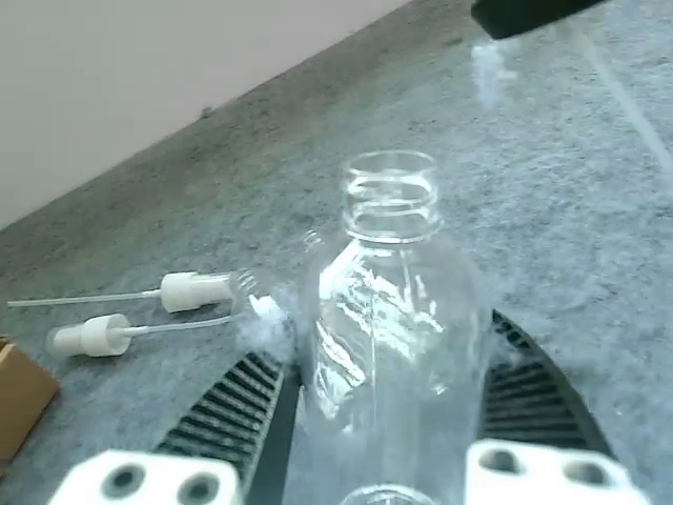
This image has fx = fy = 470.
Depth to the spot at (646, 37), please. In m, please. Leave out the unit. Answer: 0.387
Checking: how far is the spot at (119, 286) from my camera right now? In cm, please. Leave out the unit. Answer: 31.6
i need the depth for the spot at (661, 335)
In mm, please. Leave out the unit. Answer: 206
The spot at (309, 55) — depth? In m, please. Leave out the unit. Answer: 0.519
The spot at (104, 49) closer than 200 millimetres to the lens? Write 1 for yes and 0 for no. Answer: 0
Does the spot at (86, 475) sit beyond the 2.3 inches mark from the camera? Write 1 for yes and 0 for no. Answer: 1
